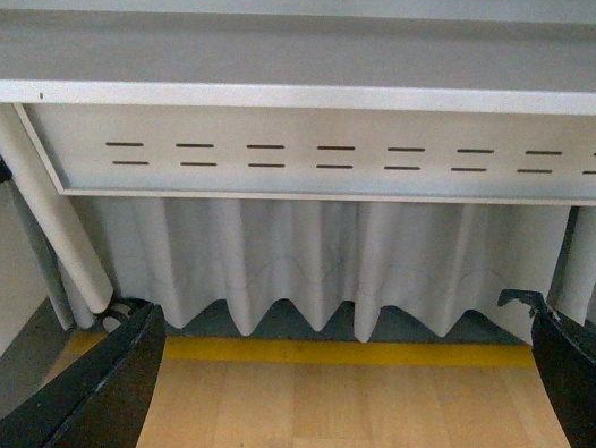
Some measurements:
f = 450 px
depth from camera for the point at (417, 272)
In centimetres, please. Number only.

79.3

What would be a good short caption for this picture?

Slotted white panel above pleated hanging material

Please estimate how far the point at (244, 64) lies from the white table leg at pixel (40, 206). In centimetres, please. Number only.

36.2

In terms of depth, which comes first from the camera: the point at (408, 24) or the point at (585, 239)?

point at (408, 24)

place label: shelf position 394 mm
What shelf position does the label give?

394 mm

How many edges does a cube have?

A cube has 12 edges.

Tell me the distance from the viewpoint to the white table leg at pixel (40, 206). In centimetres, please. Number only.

59.6

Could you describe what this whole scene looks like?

A pale surface with a white, slotted panel runs across the upper part of the view, with whitish pleated material hanging below it. Beneath that are a yellow strip and a light wood-look surface. Dark gripper fingers poke in at the lower left and right corners.

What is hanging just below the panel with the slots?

whitish pleated material

